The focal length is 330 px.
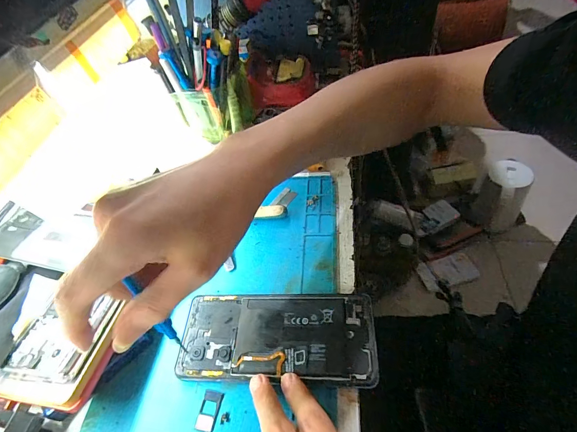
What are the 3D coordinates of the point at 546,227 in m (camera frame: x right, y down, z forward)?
(0.917, 0.042, 1.215)

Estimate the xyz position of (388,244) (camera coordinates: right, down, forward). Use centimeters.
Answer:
(32.6, 9.6, 110.0)

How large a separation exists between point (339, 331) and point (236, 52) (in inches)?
12.72

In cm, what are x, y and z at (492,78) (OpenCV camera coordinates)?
(17.7, -11.9, 29.5)

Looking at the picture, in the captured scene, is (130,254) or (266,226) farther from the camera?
(266,226)

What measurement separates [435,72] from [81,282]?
1.133 feet

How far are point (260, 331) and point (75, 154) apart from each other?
29.8 cm

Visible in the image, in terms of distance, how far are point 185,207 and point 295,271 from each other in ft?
0.523

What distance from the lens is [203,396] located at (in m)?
0.256

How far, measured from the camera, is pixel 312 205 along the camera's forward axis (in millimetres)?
370

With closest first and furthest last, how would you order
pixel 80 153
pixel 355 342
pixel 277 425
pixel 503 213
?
pixel 277 425 < pixel 355 342 < pixel 80 153 < pixel 503 213

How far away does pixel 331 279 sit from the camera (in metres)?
0.308

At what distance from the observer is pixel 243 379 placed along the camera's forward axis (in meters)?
0.254

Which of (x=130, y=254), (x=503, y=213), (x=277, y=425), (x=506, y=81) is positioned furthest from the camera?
(x=503, y=213)

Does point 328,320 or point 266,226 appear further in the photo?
point 266,226

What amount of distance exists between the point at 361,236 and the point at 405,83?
2.668 feet

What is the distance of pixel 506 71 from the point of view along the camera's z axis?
286 millimetres

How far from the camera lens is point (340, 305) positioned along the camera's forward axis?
27.9 centimetres

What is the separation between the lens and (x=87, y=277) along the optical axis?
168 mm

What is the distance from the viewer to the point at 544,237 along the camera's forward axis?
1.232 m

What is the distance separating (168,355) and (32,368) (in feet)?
0.338

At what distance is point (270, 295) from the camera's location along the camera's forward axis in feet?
0.975

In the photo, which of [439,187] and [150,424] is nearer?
[150,424]
